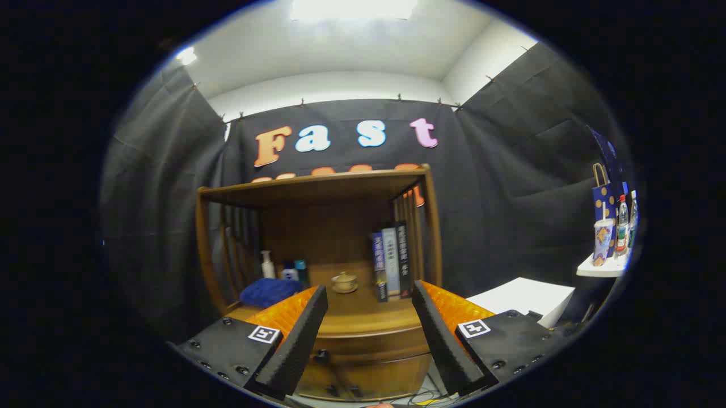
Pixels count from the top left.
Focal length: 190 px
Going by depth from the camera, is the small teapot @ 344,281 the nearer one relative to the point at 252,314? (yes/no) no
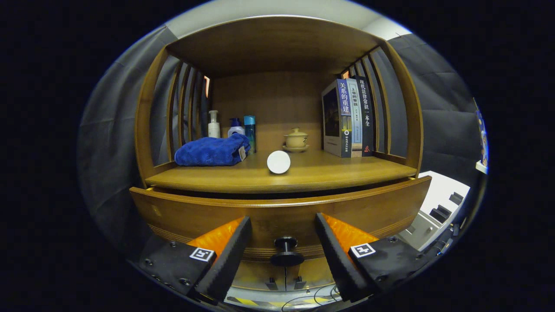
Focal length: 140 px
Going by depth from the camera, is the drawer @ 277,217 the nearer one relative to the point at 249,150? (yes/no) yes
